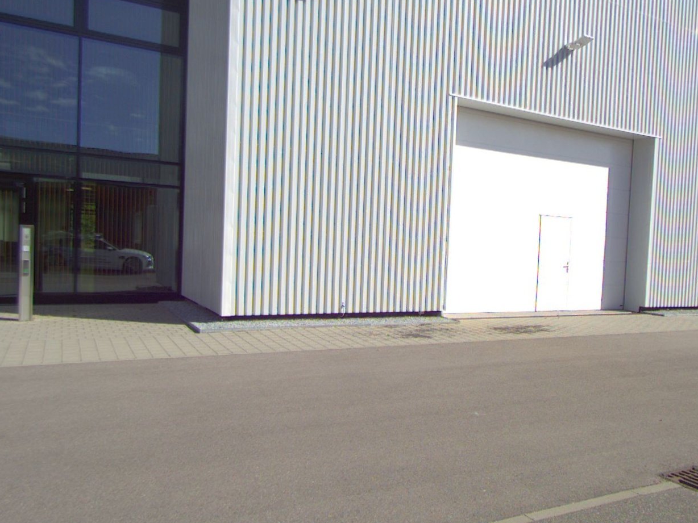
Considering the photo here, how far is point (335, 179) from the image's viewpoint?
10.2 metres

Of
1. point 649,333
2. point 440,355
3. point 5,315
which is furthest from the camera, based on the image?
point 649,333

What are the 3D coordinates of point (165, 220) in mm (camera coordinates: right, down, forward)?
(-4122, -897, 12730)

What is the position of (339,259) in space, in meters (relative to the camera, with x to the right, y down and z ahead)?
(-0.19, -0.04, 10.39)

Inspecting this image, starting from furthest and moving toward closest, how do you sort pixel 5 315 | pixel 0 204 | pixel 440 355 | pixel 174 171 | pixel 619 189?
pixel 619 189
pixel 174 171
pixel 0 204
pixel 5 315
pixel 440 355

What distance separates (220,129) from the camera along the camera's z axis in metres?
9.41

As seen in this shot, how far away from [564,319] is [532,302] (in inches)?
78.2

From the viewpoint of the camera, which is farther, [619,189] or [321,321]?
[619,189]

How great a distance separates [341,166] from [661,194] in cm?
943

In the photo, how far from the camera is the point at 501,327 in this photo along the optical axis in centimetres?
1017

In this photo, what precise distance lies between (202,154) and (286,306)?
330 cm

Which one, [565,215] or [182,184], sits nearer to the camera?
[182,184]

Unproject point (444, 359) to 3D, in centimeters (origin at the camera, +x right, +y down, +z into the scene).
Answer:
(127, 127, 747)

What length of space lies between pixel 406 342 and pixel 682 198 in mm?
10894

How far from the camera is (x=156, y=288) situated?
41.2ft

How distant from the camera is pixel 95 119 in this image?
11899mm

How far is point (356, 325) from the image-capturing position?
962 cm

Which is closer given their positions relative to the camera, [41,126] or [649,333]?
[649,333]

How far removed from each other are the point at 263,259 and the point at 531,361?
185 inches

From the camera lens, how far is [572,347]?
870 centimetres

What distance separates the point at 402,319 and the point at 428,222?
6.81ft

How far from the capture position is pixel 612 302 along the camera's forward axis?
14859 millimetres

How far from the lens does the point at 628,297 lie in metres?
14.7
